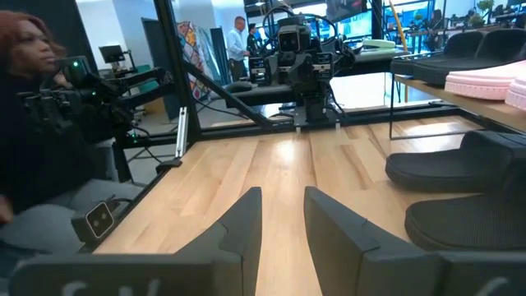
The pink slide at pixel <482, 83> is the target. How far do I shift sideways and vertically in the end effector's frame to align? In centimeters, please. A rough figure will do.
right 24 centimeters, up 2 centimeters
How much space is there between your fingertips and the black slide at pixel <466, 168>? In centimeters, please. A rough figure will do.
41 centimeters
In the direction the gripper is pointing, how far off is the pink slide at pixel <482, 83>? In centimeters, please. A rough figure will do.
21 centimeters
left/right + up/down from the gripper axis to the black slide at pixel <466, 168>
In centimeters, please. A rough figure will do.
right 29 centimeters, down 11 centimeters
